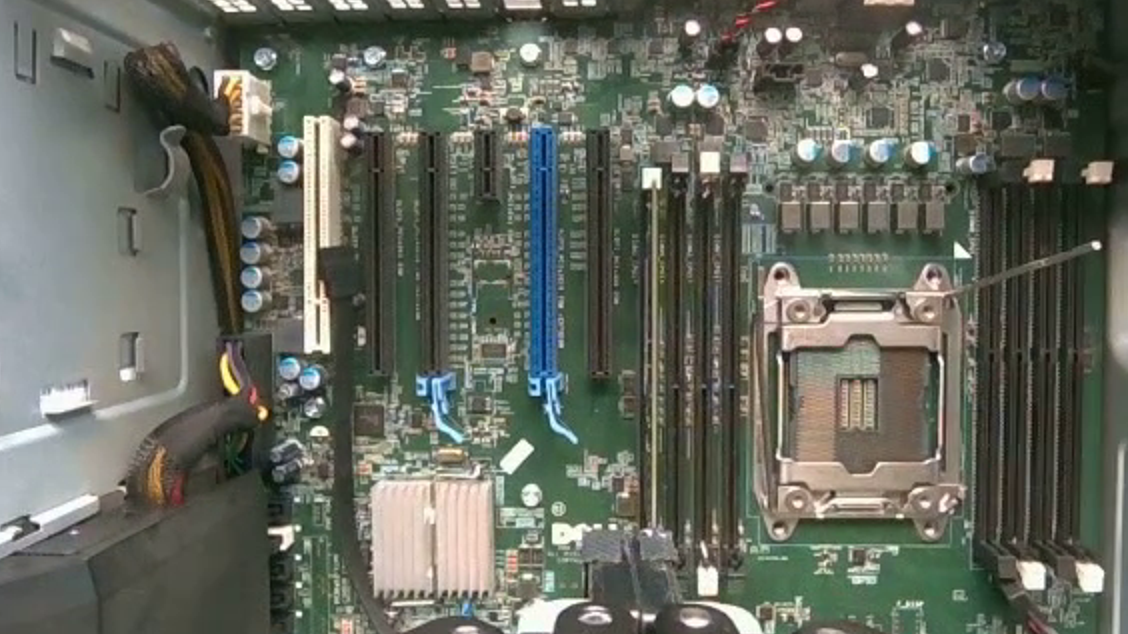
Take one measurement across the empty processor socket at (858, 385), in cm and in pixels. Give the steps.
True size ~ 8.4 cm
Endpoints: (858, 290), (858, 518)
Size in the image = 518 - 290 = 228 px
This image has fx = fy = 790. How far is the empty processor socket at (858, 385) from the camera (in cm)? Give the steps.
Depth = focal length * true size / size in the image = 790 * 8.4 / 228 = 29.1 cm
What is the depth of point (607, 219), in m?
0.29
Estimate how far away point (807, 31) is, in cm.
29.1
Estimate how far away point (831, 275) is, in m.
0.29
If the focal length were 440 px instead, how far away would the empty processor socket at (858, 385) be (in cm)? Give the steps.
Depth = focal length * true size / size in the image = 440 * 8.4 / 228 = 16.2 cm
